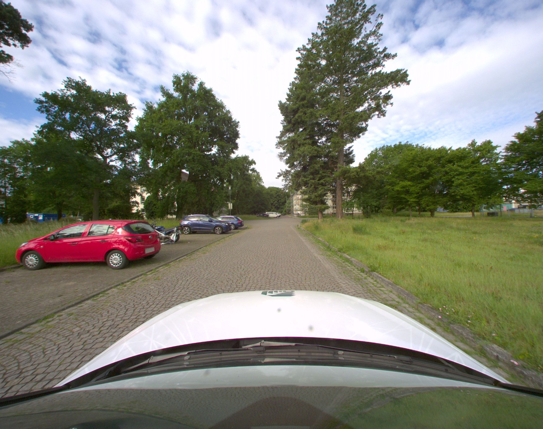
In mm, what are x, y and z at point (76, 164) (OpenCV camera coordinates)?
(-19600, -4742, 20029)

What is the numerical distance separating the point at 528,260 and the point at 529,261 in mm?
146

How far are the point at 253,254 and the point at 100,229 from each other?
4.98 metres

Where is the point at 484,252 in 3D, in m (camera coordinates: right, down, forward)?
(6.92, 1.28, 6.71)

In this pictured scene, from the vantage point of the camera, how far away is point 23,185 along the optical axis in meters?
35.1

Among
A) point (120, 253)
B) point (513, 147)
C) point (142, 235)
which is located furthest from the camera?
point (513, 147)

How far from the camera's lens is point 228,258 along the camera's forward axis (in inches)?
274

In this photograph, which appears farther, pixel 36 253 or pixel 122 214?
pixel 122 214

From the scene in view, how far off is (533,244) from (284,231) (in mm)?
13318

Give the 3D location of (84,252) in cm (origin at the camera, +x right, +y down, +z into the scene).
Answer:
(-577, 116, 614)

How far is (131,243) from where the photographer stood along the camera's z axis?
20.6 feet

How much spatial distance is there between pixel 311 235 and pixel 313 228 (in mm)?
2948

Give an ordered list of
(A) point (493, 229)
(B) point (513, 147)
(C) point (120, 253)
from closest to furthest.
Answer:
(C) point (120, 253) < (A) point (493, 229) < (B) point (513, 147)

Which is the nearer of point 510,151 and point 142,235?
point 142,235

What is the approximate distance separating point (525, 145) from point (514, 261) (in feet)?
85.1

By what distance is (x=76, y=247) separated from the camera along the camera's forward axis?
6.14 metres

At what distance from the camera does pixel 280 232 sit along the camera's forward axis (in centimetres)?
1632

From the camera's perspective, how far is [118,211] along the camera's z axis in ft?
109

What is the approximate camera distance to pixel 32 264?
614cm

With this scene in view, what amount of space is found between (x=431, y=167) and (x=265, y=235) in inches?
1157

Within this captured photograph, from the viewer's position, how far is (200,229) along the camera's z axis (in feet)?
53.9

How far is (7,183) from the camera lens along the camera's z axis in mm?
34327

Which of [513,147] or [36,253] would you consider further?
[513,147]
